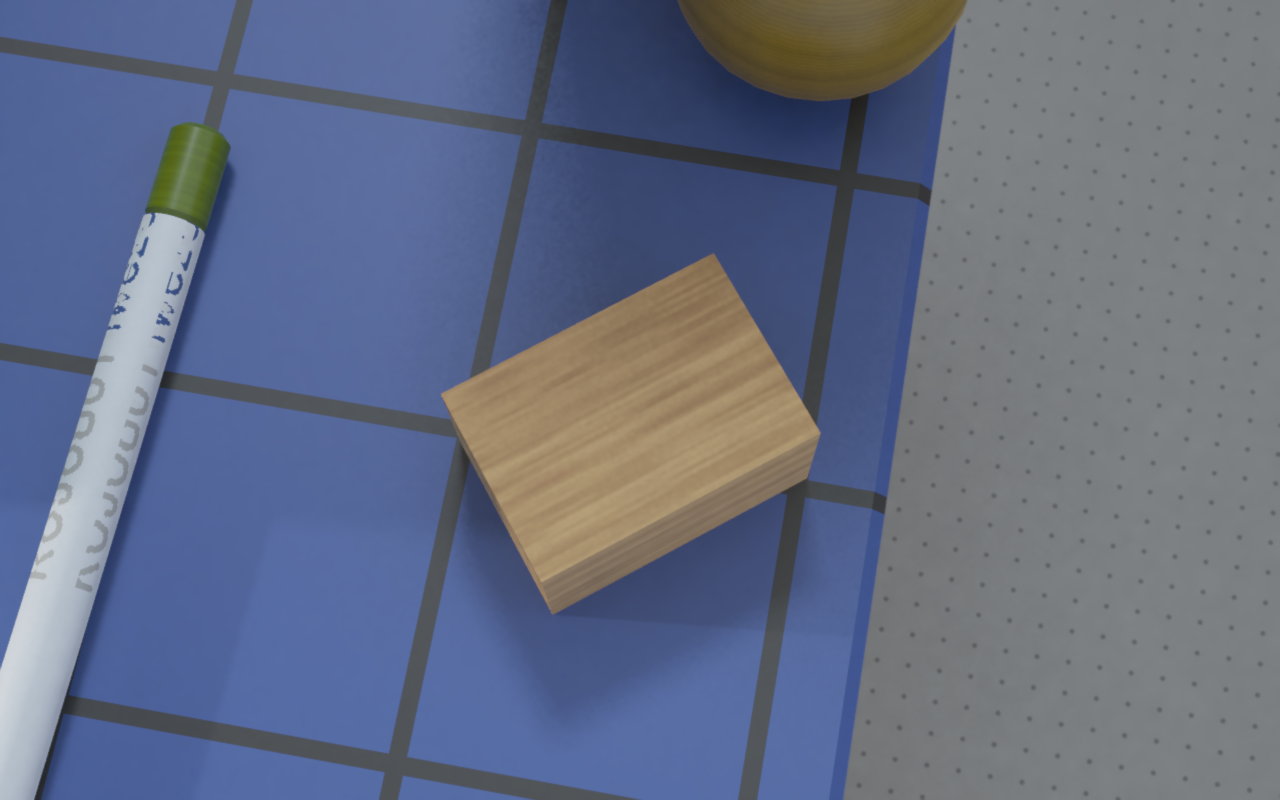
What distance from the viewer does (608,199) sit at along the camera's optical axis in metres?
0.266

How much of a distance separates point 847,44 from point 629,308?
0.045 metres

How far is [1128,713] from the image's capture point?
3.740ft

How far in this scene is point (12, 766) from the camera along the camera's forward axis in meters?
0.236

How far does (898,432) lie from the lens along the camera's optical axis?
119.3cm

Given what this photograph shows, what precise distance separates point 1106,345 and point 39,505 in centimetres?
103.1

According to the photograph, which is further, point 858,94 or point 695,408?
point 858,94

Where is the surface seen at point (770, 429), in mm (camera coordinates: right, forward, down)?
(16, 231, 4)

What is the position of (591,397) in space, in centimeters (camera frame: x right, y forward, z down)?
(-0.6, 23.3, 0.0)

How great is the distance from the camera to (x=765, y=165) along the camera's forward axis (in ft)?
0.875

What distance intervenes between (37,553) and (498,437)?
6.6 cm

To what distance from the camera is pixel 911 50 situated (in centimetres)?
24.5

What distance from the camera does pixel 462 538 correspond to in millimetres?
252

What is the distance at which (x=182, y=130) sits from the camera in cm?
26.0

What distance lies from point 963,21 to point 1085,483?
0.335 meters

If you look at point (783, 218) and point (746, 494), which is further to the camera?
point (783, 218)

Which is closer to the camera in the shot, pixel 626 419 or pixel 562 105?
pixel 626 419

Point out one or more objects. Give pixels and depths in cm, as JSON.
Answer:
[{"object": "block", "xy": [633, 432], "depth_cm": 23.2}]
